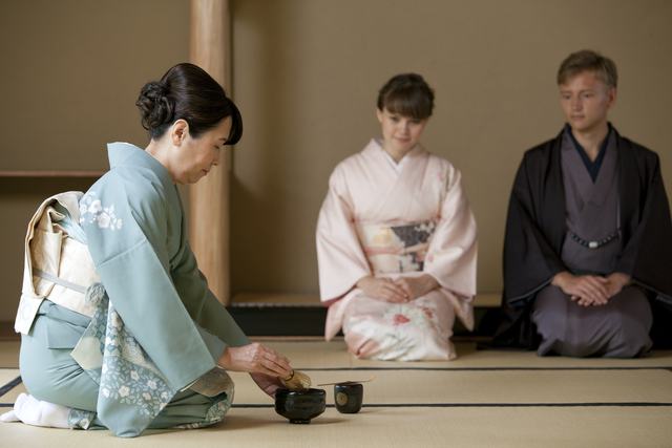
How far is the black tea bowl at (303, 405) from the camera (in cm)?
328.9
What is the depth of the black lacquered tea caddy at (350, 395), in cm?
345.9
